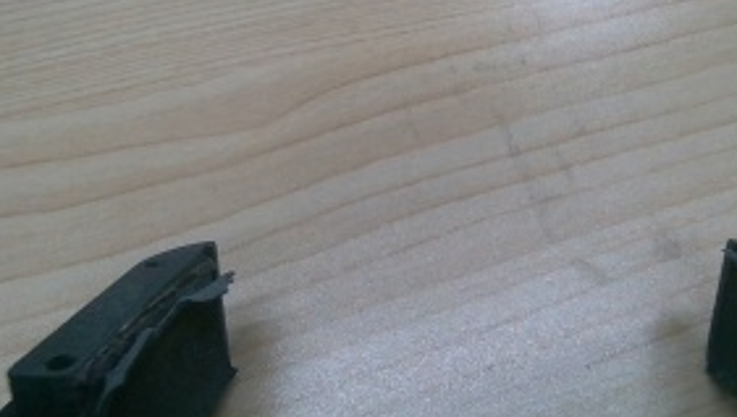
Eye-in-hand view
Roughly how far is the surface at (56, 179) from the surface at (281, 6) in the actual scene? I need it in centimetres.
6.7

Roughly how far is the surface at (48, 106) from the surface at (347, 378) in the actual scene? I need it in centimetres.
9.4

Roughly how far is the surface at (654, 287) from the surface at (192, 342) in the actual scene? I need it in centimetres.
8.2

Judge whether the surface at (347, 378) lies more than 6 cm away from the camera. True or false?
true

How much depth separates the surface at (192, 342) from the surface at (654, 287)? I need it in centimetres.
2.4

How far back from the lens is the surface at (281, 6)? I need it in centimetres.
14.7

In this picture, how far from the camera is the surface at (48, 106)? I need it in centimetres.
13.5

